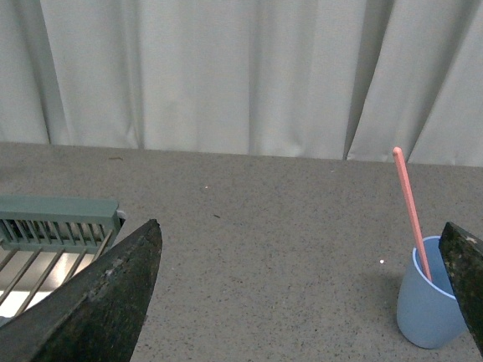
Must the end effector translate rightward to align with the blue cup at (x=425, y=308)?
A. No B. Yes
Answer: B
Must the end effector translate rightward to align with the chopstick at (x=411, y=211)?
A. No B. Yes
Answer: B
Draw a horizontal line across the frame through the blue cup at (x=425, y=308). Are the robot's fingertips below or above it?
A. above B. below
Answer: A
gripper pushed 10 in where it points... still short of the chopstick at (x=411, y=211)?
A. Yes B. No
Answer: B
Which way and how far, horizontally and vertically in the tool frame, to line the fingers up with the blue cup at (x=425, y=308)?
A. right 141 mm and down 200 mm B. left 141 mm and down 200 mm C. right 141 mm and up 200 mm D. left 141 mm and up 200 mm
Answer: A
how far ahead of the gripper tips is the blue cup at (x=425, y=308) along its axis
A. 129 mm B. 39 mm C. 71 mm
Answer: A
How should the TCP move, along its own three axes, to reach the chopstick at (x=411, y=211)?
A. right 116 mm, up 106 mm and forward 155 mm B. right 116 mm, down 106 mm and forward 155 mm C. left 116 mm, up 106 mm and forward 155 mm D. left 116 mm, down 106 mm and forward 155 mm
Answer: B
